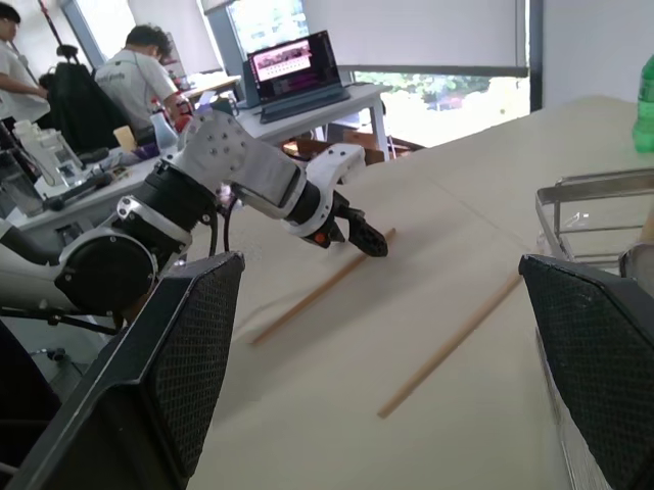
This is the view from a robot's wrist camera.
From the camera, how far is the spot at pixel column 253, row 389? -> 36 centimetres
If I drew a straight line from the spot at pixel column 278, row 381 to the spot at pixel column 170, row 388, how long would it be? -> 32 centimetres
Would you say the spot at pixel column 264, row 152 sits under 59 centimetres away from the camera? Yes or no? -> yes
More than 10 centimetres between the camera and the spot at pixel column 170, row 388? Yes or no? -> no
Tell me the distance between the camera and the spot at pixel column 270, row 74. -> 152 centimetres
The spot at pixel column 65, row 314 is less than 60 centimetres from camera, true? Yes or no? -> yes
